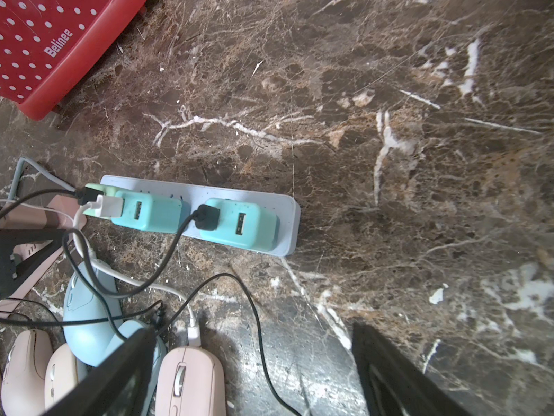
Please tell me the depth of the pink mouse at pixel (189, 377) as seen from the camera. (in millimetres) A rough figure will do.
182
Depth reading at point (399, 121)? (in millimetres) A rough figure will do.
191
Depth reading at the green charger at pixel (146, 216)? (in millimetres) A rough figure will do.
160
Which one is closer to the lens, point (55, 137) or point (417, 166), in this image?
point (417, 166)
